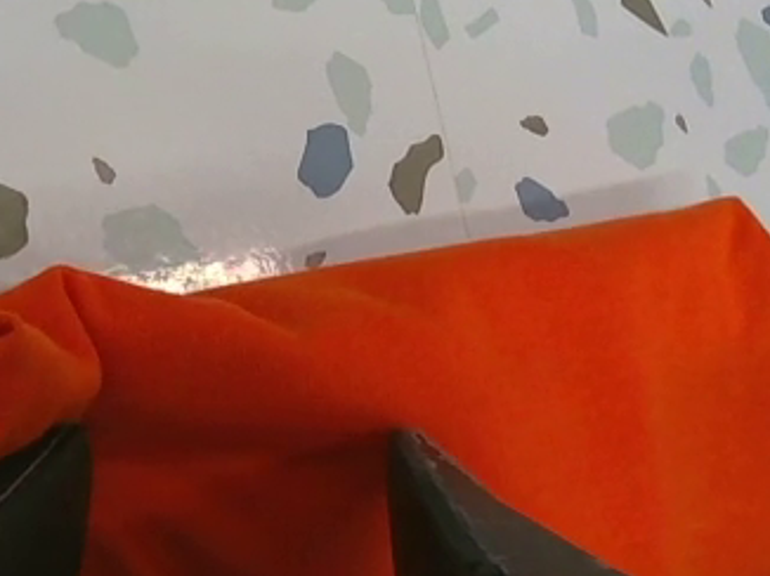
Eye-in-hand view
> how much to nudge the hand left or right for the orange cloth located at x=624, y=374
(Unit: cm)
My estimate is 7.8 cm right.
> How far ahead, along the approach direction, is the orange cloth from the gripper fingers? (Unit: cm)
I'd say 3.2 cm.
